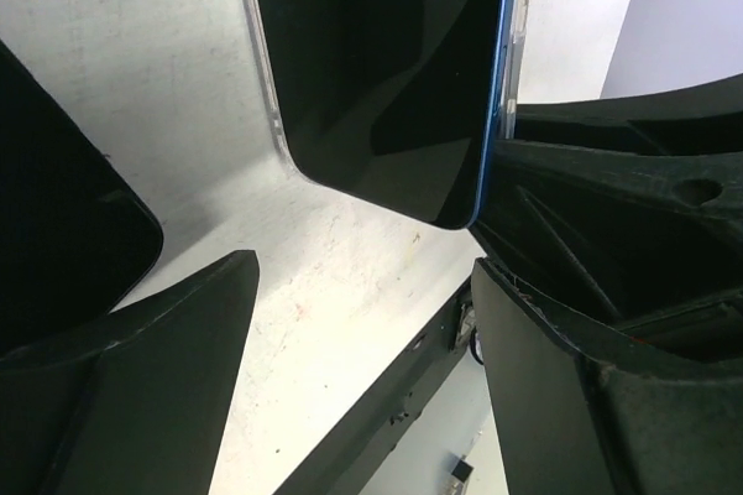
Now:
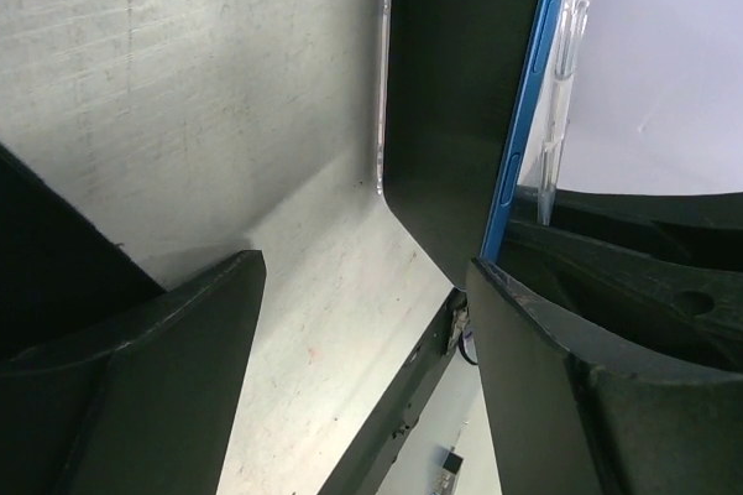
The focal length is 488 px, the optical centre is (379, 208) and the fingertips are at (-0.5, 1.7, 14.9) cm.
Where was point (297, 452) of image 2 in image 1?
[282, 408]
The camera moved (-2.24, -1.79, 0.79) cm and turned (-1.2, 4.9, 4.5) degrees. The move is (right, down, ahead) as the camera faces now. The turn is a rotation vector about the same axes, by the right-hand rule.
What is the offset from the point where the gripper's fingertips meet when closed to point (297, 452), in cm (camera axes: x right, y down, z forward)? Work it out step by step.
Match in image 1: (282, 408)
Lens distortion: small
With the camera's turn undone = (282, 408) rotated by (1.2, -4.9, -4.5) degrees = (255, 409)
Disparity in y = 409 − 452 = -43 px
Pixels from centre = 409 − 208 = 201 px
Depth = (focal length × move down − pixels from centre × move ahead) ÷ disparity = (488 × (-1.79) − 201 × 0.79) ÷ (-43) = (-873.52 − 158.79) ÷ (-43) = -1032.31 ÷ (-43) = 24.0 cm
Right of the camera = (x − centre x) × depth ÷ focal length = (297 − 379) × 24.0 ÷ 488 = -4.0 cm
Down from the camera = (y − centre y) × depth ÷ focal length = (452 − 208) × 24.0 ÷ 488 = 12.0 cm
Offset = (right, down, depth) − fingertips = (-4.0, 12.0, 24.0) − (-0.5, 1.7, 14.9) = (-3.5, 10.3, 9.1) cm
If I closed now, would that point be between the fingertips? no
